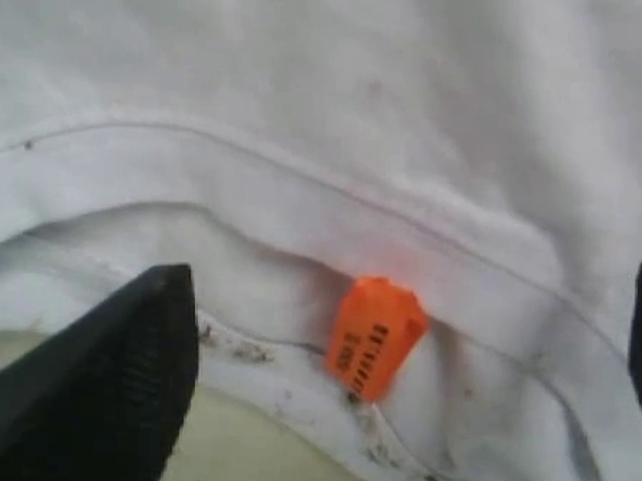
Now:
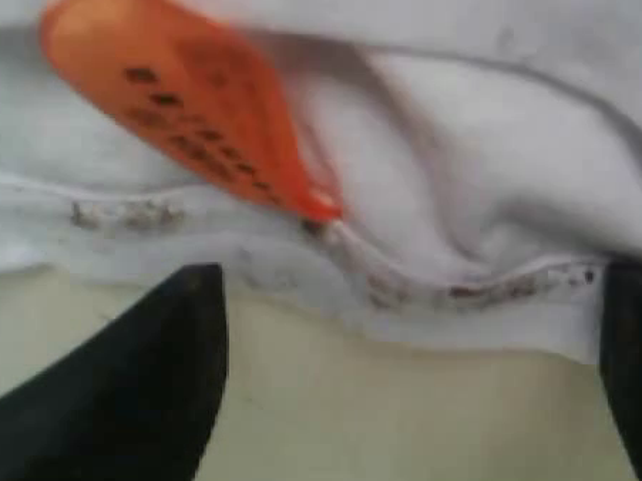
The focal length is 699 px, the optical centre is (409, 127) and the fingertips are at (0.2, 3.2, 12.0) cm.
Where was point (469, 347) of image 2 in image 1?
out of view
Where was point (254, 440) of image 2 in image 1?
out of view
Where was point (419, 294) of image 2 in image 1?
[405, 468]
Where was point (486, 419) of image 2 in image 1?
out of view
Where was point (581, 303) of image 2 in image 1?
out of view
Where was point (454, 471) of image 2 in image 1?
out of view
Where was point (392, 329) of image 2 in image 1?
[369, 473]
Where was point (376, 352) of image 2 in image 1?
out of view
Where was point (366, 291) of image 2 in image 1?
[369, 449]
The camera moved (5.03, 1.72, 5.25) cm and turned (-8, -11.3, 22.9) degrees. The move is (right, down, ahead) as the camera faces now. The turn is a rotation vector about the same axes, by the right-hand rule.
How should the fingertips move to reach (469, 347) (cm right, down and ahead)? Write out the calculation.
Match in image 1: out of view, so can't triangulate
Depth by eye ≈ 11.4 cm
Right of the camera = (x - centre x) · depth / focal length = (469 - 409) · 11.4 / 699 = 1.0 cm
Down from the camera = (y - centre y) · depth / focal length = (347 - 127) · 11.4 / 699 = 3.6 cm
From the fingertips = (right, down, depth) - fingertips = (1.0, 3.6, 11.4) - (0.2, 3.2, 12.0) = (0.8, 0.4, -0.6) cm
Between the fingers? yes
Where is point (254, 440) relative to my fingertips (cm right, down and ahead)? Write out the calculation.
Match in image 1: out of view, so can't triangulate
Depth by eye ≈ 14.3 cm
Right of the camera = (x - centre x) · depth / focal length = (254 - 409) · 14.3 / 699 = -3.2 cm
Down from the camera = (y - centre y) · depth / focal length = (440 - 127) · 14.3 / 699 = 6.4 cm
From the fingertips = (right, down, depth) - fingertips = (-3.2, 6.4, 14.3) - (0.2, 3.2, 12.0) = (-3.4, 3.2, 2.3) cm
Between the fingers? no
